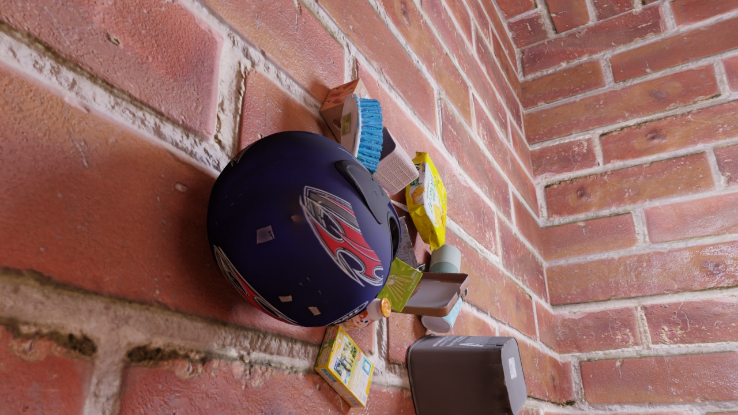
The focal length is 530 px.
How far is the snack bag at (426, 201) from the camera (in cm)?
140.5
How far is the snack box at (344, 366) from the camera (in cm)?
96.0
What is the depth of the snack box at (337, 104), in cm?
112.9
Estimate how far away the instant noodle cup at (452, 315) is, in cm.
133.9
